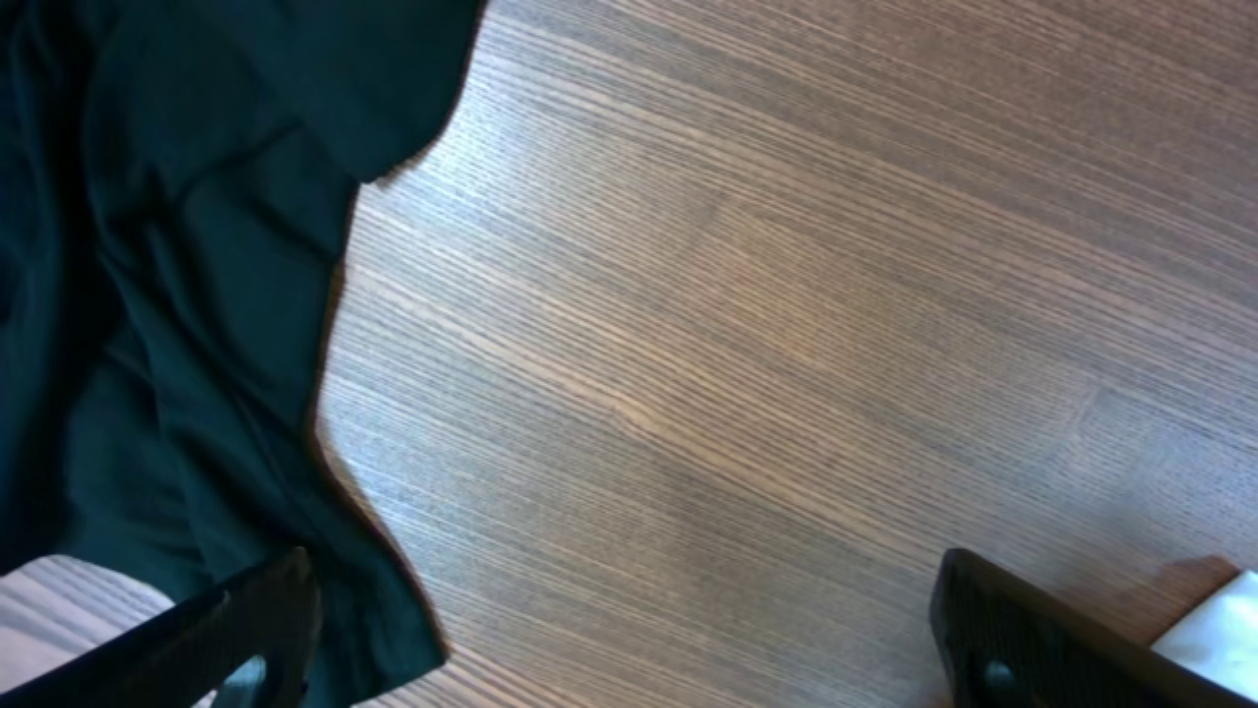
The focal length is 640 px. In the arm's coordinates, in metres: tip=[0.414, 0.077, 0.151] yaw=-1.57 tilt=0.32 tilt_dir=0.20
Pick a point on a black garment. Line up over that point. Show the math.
Black garment: at (207, 115)
Going straight down, the gripper lands at: (653, 381)
Gap right in the picture ≈ -0.169 m
Gap up in the picture ≈ 0.100 m
Picture right, in the arm's axes = (cos(yaw), sin(yaw)) = (cos(-1.57), sin(-1.57)) = (0.001, -1.000)
Picture up, in the arm's axes = (-sin(yaw), cos(yaw)) = (1.000, 0.001)
Move = gap right × picture right + gap up × picture up = -0.169 × (0.001, -1.000) + 0.100 × (1.000, 0.001) = (0.100, 0.169) m
Target = tip + move = (0.414, 0.077) + (0.100, 0.169) = (0.514, 0.246) m
Length of the move = √(0.100² + 0.169²) = 0.196 m
Already lined up (within 0.02 m)? 0.196 ≥ 0.02, so no
